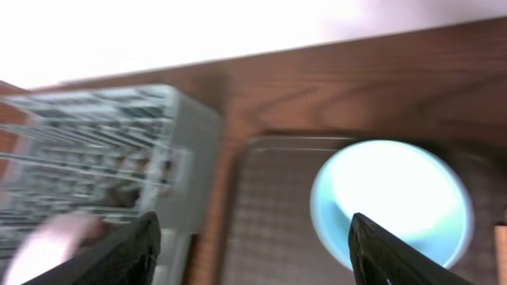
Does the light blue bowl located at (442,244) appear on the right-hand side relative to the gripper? Yes
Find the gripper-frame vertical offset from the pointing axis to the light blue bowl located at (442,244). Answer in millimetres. The gripper should go 91 mm down.
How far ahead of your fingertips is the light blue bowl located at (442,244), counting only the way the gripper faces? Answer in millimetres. It's 83 mm.
